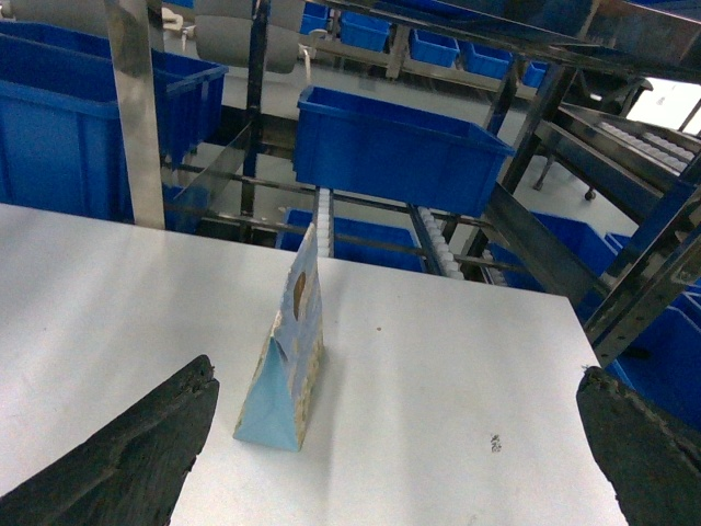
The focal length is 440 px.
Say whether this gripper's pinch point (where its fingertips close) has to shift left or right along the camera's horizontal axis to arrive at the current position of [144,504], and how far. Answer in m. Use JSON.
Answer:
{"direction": "left", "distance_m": 0.046}

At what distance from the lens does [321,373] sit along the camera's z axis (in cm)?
43.5

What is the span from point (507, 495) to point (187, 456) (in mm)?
367

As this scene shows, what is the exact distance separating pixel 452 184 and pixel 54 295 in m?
0.772

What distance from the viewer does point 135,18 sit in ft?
1.283

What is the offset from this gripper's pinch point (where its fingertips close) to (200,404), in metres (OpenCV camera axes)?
(-0.043, 0.005, -0.007)

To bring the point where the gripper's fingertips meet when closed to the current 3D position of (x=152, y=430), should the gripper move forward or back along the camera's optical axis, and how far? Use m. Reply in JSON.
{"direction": "back", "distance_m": 0.025}

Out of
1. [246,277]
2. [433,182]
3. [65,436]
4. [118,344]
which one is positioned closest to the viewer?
[65,436]

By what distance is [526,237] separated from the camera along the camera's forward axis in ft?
3.082

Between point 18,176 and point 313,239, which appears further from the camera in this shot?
point 18,176

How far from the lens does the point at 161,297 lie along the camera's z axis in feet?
1.532

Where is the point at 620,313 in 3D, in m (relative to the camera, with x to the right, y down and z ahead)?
(0.419, 0.064, 0.697)

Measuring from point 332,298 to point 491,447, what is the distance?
0.232m

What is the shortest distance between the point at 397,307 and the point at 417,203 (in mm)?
505

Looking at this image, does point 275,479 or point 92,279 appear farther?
point 92,279

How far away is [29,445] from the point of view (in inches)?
13.08

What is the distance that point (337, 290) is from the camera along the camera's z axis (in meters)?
0.530

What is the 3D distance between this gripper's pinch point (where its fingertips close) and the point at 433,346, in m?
0.406

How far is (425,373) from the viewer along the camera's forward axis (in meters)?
0.464

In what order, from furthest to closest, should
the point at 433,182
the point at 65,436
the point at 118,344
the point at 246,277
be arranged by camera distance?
1. the point at 433,182
2. the point at 246,277
3. the point at 118,344
4. the point at 65,436

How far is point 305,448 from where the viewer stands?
371mm

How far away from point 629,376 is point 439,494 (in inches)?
39.16

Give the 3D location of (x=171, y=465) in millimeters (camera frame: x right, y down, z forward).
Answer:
(-36, 36, 83)

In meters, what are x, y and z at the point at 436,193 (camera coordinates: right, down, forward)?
(0.173, -0.181, 0.977)

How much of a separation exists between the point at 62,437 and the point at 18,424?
37mm

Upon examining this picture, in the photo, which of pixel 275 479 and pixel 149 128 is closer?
pixel 275 479

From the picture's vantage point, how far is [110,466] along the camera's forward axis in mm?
67
